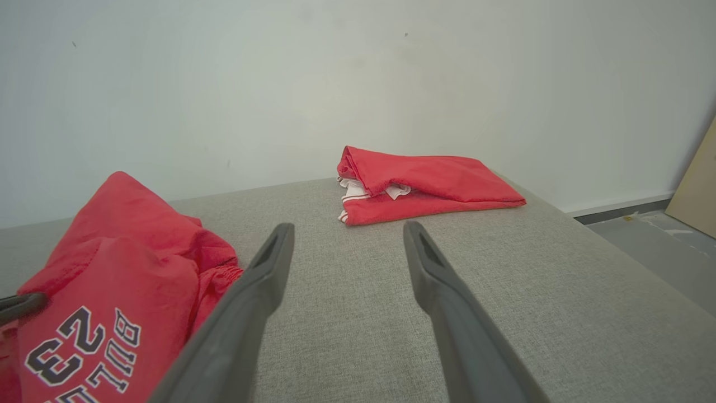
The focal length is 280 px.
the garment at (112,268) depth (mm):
153
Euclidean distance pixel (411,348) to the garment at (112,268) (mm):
192
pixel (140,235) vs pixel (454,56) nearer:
pixel (140,235)
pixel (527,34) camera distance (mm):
534
